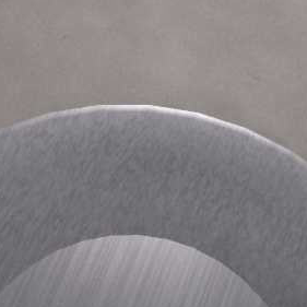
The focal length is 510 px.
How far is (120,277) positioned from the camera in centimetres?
18.6

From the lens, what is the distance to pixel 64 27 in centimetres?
23.0

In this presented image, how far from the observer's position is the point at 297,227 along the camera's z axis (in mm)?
192

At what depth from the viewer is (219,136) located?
19.6cm

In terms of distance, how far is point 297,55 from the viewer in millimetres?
241

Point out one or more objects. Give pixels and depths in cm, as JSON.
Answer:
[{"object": "plate", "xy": [118, 279], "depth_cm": 18.5}]

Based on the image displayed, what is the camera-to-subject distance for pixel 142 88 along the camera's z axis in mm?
223

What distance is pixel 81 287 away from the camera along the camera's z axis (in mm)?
182
